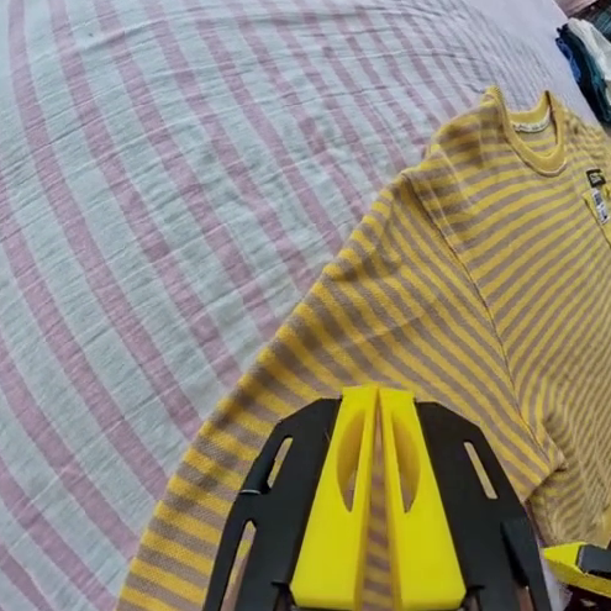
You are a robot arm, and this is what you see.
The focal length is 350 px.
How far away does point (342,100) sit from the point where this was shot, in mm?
That's 203 mm.
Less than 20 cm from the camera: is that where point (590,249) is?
no
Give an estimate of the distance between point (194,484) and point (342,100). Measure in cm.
My estimate is 22.3 cm.
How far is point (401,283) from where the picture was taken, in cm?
It's 18.2 cm away.
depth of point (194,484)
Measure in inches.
The depth is 4.8 in.
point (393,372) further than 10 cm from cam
yes
